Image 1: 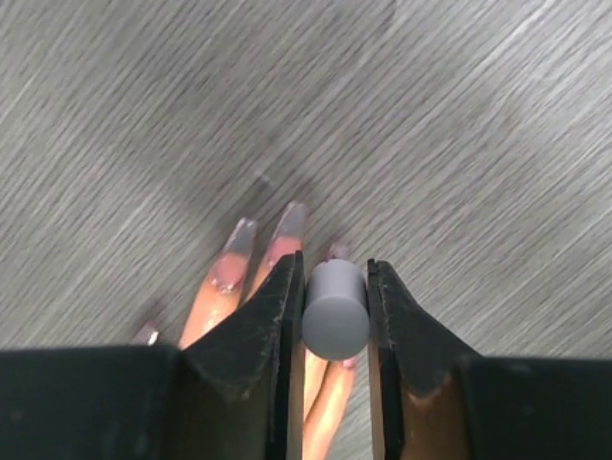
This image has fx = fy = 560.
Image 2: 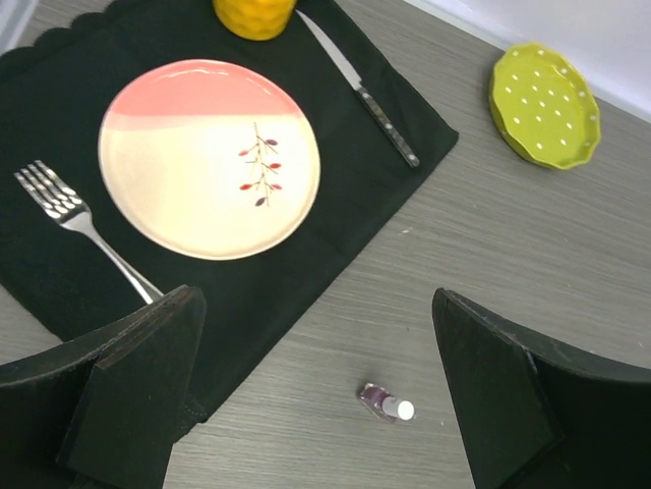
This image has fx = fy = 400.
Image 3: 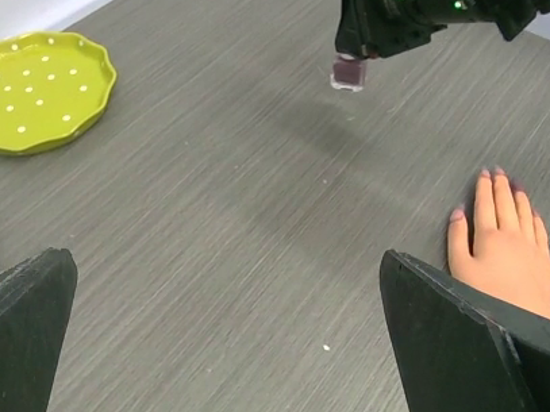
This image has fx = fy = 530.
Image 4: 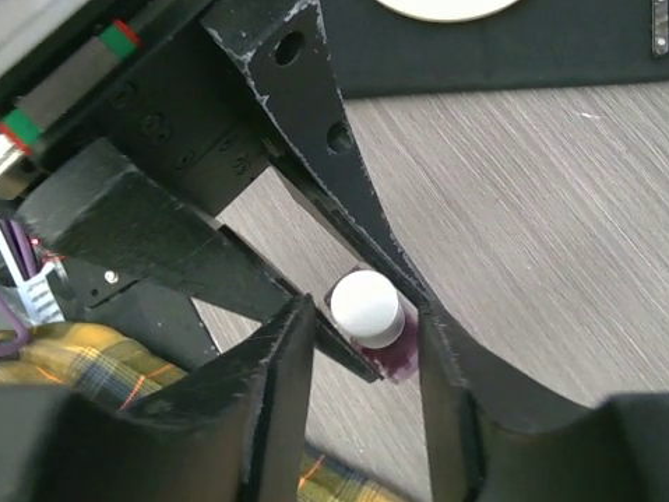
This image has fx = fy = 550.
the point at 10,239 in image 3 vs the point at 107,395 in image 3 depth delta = 7.8 centimetres
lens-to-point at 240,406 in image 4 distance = 7.6 centimetres
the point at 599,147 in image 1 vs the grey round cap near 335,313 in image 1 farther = The point at 599,147 in image 1
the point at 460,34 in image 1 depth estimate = 16.7 centimetres
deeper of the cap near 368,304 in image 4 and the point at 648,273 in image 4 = The point at 648,273 in image 4
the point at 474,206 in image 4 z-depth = 45.2 centimetres
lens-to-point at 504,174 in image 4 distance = 45.4 centimetres
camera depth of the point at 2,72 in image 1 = 18.6 centimetres
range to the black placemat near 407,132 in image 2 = 48.0 centimetres
